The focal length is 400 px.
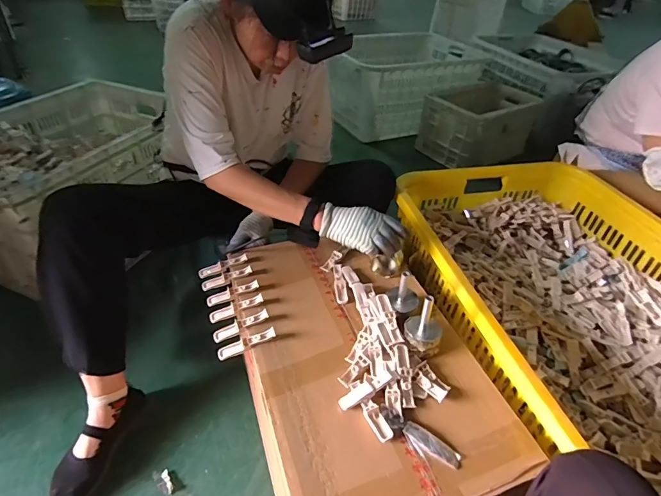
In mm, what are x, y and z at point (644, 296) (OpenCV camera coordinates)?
(702, 108, 896)

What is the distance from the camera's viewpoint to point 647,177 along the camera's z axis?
1.060 m

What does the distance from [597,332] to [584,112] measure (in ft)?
2.650

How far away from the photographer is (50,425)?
34.30 inches

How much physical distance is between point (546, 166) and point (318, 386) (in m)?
0.913

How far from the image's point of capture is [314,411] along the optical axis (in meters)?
0.587

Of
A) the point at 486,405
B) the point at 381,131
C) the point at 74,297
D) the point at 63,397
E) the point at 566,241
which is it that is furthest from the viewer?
the point at 381,131

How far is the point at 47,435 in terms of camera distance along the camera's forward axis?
851mm

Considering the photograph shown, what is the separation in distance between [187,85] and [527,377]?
2.568 feet

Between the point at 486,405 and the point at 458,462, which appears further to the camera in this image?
the point at 486,405

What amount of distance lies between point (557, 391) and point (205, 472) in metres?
0.705

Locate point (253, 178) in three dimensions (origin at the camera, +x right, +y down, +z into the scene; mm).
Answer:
(-150, -136, 788)

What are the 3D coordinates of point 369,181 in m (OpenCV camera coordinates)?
(0.097, -0.165, 0.987)

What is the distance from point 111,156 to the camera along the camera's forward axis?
1.123m

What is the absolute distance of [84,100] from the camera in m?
1.513

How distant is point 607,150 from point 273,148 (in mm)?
997

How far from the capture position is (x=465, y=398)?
2.027ft

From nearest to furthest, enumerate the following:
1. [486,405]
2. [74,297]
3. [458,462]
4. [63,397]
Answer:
1. [458,462]
2. [486,405]
3. [74,297]
4. [63,397]

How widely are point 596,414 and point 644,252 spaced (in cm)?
46.4

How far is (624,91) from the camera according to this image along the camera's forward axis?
1141 mm

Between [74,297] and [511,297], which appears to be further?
[511,297]

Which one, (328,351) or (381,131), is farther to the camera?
(381,131)

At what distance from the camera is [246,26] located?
72.7cm
